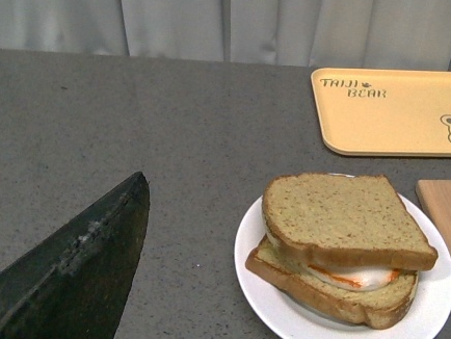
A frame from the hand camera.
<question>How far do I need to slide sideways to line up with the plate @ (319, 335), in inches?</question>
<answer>0.8 in to the right, roughly.</answer>
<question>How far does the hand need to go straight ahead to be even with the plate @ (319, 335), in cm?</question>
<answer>Estimated 11.4 cm.</answer>
